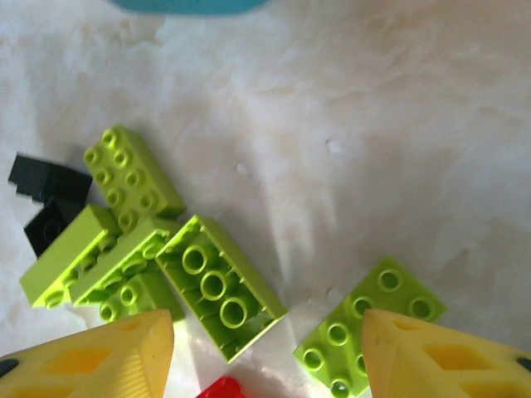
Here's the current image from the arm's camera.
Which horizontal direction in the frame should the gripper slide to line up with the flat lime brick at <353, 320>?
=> right
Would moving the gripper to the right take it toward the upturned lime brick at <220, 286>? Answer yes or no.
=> no
